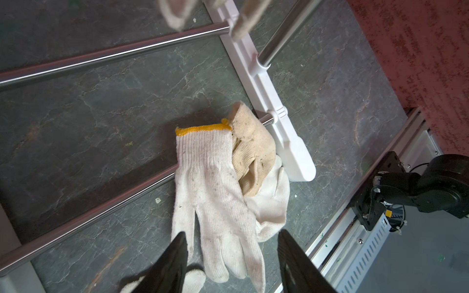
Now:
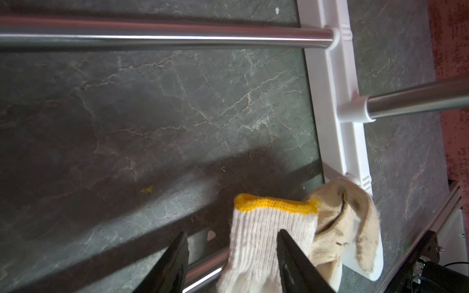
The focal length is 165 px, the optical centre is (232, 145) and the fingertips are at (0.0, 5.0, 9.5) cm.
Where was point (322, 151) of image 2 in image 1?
[252, 103]
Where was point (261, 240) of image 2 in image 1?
[195, 149]
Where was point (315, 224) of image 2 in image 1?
[230, 136]
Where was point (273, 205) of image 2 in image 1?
[199, 129]
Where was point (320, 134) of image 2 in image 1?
[247, 91]
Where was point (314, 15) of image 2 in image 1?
[217, 15]
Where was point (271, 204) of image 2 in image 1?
[198, 128]
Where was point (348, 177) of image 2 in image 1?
[268, 112]
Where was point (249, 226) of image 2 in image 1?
[186, 143]
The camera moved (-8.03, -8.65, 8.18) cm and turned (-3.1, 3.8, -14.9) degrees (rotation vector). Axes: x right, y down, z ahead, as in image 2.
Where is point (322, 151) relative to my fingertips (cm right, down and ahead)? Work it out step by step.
Same point in image 1: (252, 103)
Lens distortion: small
With the camera's turn undone = (252, 103) rotated by (3.1, -3.8, 14.9) degrees = (253, 99)
Disparity in x = 253 - 322 = -69 px
Pixels from centre = 253 - 232 = 21 px
Depth = (focal length * move right - pixels from centre * move ahead) / disparity = (165 * (-8.03) - 21 * 8.18) / (-69) = (-1324.95 - 171.78) / (-69) = -1496.73 / (-69) = 21.7 cm
Right of the camera = (x - centre x) * depth / focal length = (322 - 232) * 21.7 / 165 = 11.8 cm
Down from the camera = (y - centre y) * depth / focal length = (151 - 145) * 21.7 / 165 = 0.8 cm
From the fingertips = (right, down, depth) - fingertips = (11.8, 0.8, 21.7) - (0.0, 5.0, 9.5) = (11.8, -4.2, 12.2) cm
Is that point where the fingertips would close? no
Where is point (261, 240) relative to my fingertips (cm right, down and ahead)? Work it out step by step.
Same point in image 1: (195, 149)
Lens distortion: small
With the camera's turn undone = (195, 149) rotated by (3.1, -3.8, 14.9) degrees = (185, 129)
Disparity in y = 129 - 240 = -111 px
Pixels from centre = 129 - 145 = -16 px
Depth = (focal length * move down - pixels from centre * move ahead) / disparity = (165 * (-8.65) - (-16) * 8.18) / (-111) = (-1427.25 - (-130.88)) / (-111) = -1296.37 / (-111) = 11.7 cm
Right of the camera ~ 2.1 cm
Down from the camera ~ 6.3 cm
From the fingertips = (right, down, depth) - fingertips = (2.1, 6.3, 11.7) - (0.0, 5.0, 9.5) = (2.1, 1.3, 2.2) cm
Is that point where the fingertips would close? no
